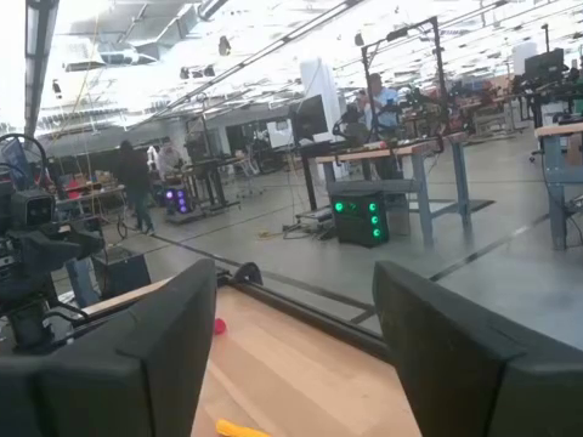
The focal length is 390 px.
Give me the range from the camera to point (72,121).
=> Close to 433.3 cm.
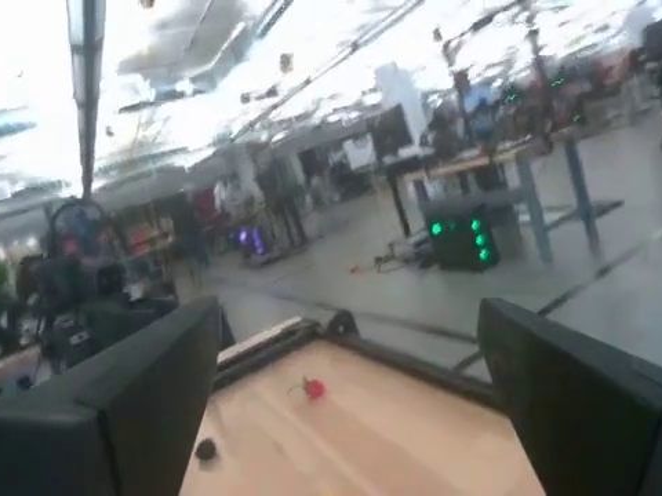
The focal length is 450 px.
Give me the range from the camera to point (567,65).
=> Close to 331.9 cm.
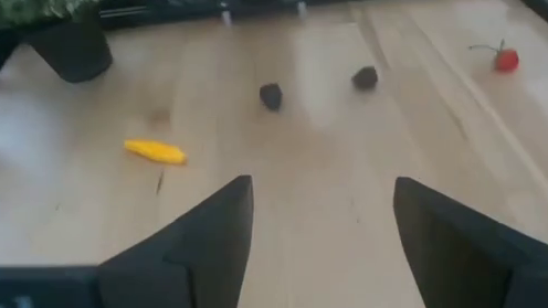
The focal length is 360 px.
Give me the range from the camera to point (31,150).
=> Close to 37.5 cm.
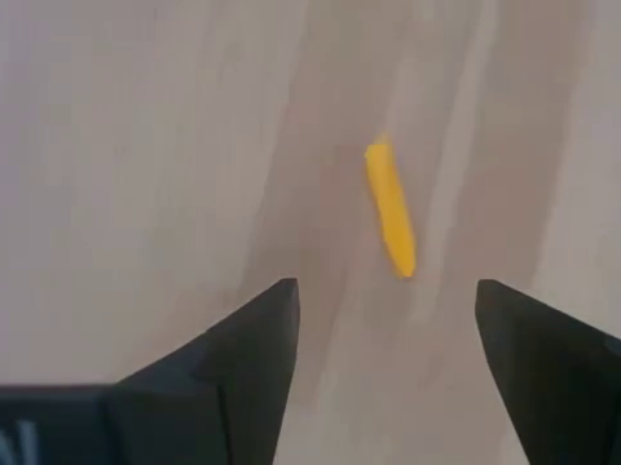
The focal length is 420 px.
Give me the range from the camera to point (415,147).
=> Close to 20.1 cm.
